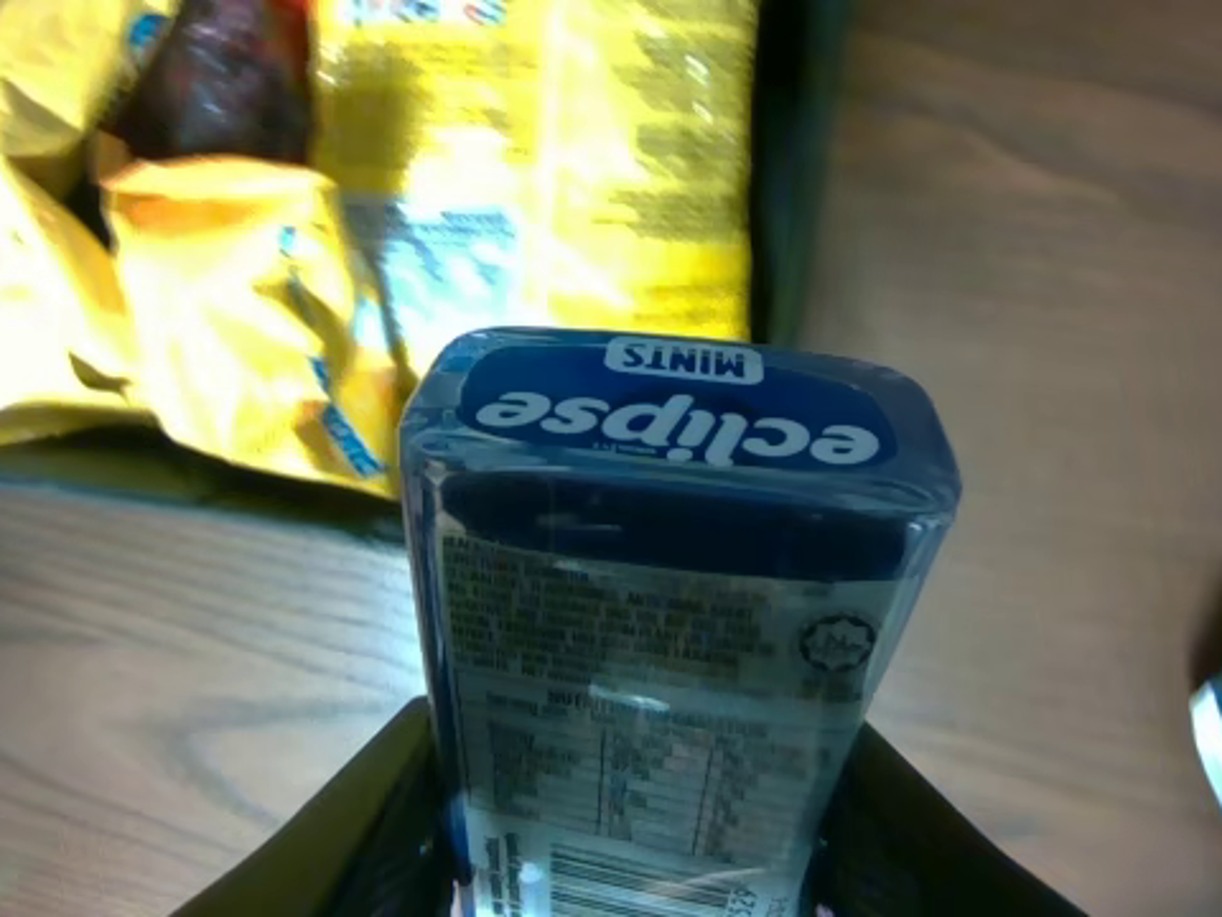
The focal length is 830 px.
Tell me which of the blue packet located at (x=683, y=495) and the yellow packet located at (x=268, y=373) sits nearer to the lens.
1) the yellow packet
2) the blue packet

2

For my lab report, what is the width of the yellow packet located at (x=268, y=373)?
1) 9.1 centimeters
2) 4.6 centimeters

2

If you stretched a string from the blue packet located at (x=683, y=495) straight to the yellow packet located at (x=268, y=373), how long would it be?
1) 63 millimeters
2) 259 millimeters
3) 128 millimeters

3

